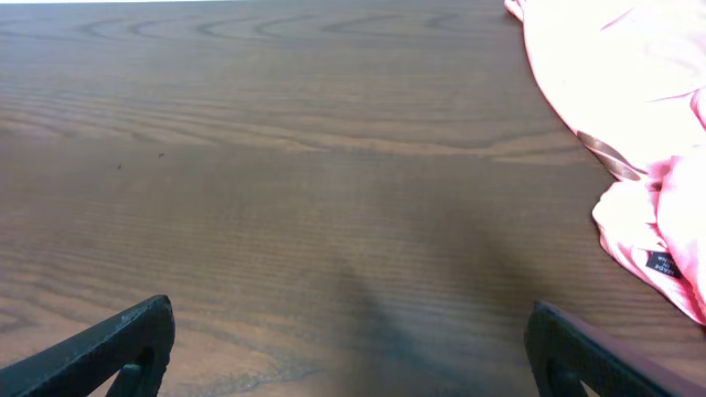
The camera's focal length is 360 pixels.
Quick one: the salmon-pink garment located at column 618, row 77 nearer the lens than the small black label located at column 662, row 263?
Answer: No.
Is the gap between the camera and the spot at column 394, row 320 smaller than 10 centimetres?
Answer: No.
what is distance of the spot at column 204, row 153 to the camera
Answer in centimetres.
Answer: Approximately 33.1 centimetres.
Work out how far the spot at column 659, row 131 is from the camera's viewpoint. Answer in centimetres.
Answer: Approximately 29.3 centimetres.
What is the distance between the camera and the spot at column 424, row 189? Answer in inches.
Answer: Approximately 11.2 inches.
